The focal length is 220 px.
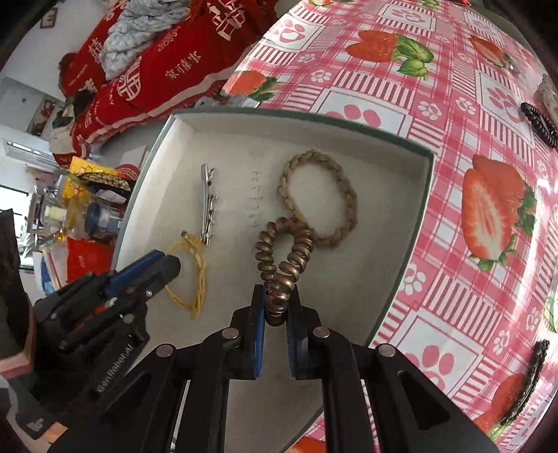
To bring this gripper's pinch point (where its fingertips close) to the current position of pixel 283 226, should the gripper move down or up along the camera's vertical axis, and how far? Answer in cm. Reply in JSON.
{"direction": "up", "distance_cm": 4.3}

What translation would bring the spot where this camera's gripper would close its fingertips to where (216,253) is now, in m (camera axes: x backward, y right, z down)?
(-0.024, -0.042, -0.026)

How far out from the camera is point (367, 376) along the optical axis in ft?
0.21

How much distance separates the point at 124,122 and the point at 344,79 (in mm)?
1530

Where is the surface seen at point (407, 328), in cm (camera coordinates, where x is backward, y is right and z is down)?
(-10.2, 8.0, 5.4)

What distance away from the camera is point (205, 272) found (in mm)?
154

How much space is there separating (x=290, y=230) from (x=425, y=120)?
0.425 feet

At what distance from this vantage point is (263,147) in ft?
0.49

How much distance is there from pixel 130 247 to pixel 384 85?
0.883 ft

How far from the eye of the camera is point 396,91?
0.12m

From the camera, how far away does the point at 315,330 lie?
0.256 ft

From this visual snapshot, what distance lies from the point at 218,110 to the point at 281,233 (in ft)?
0.35

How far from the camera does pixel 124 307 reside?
10.1 centimetres

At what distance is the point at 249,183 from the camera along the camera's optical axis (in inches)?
5.89

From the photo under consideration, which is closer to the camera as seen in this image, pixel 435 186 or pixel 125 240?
pixel 435 186

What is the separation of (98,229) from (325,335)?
0.60 m

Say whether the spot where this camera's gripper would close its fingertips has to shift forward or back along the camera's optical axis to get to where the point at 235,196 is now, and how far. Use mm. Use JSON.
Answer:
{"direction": "forward", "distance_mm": 24}

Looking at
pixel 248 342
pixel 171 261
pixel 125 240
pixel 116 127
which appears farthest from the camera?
pixel 116 127

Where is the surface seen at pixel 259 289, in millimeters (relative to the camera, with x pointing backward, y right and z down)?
(-112, -7, 27)

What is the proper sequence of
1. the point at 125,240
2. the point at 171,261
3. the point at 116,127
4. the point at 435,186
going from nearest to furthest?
the point at 435,186
the point at 171,261
the point at 125,240
the point at 116,127

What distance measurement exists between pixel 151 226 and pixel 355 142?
0.635ft

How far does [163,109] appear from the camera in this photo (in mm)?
944

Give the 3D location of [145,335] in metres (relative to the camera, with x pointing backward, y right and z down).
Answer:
(-0.093, -0.069, 0.053)

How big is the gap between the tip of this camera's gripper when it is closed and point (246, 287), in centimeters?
2.2

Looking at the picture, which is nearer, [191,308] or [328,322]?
[328,322]

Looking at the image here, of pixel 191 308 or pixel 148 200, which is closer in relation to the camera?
pixel 191 308

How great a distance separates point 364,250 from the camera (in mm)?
115
